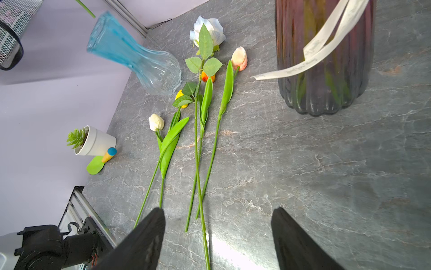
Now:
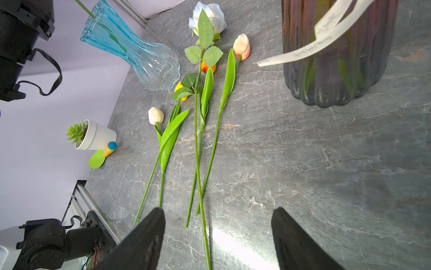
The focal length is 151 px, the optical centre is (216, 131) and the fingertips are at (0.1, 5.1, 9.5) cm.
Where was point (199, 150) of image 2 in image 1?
[199, 156]
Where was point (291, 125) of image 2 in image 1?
[286, 132]
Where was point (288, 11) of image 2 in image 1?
[280, 31]
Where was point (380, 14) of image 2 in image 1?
[359, 39]
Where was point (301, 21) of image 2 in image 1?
[292, 41]
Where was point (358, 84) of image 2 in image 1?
[345, 96]
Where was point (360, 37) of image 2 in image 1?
[343, 55]
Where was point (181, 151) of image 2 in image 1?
[181, 157]
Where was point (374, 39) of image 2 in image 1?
[355, 58]
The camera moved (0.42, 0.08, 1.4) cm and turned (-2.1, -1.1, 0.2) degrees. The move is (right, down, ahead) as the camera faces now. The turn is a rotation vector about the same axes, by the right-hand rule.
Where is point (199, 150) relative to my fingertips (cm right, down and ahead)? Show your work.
Same point in image 1: (199, 156)
Lens distortion: small
Corrected for the turn = (199, 156) rotated by (2.1, 1.1, -0.2) degrees = (202, 150)
Disparity in x = 202 - 199 = 3 px, too small to triangulate
Depth by eye ~ 30.1 cm
Right of the camera ~ -3.3 cm
Down from the camera ~ 3.6 cm
Offset = (right, down, depth) - fingertips = (-3.3, 3.6, 30.1) - (0.1, 5.1, 9.5) = (-3.4, -1.5, 20.6) cm
Would the fingertips close on that exact spot? no
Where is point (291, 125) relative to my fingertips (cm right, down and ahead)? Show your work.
Same point in image 1: (286, 132)
Lens distortion: small
Corrected for the turn = (286, 132) rotated by (2.1, 1.1, -0.2) degrees = (290, 126)
Disparity in x = 290 - 291 = -1 px, too small to triangulate
Depth by eye ~ 22.1 cm
Right of the camera = (x - centre x) * depth / focal length = (291 - 216) * 22.1 / 151 = 11.0 cm
Down from the camera = (y - centre y) * depth / focal length = (125 - 131) * 22.1 / 151 = -0.9 cm
Offset = (right, down, depth) - fingertips = (11.0, -0.9, 22.1) - (0.1, 5.1, 9.5) = (10.9, -6.0, 12.6) cm
Would the fingertips close on that exact spot? no
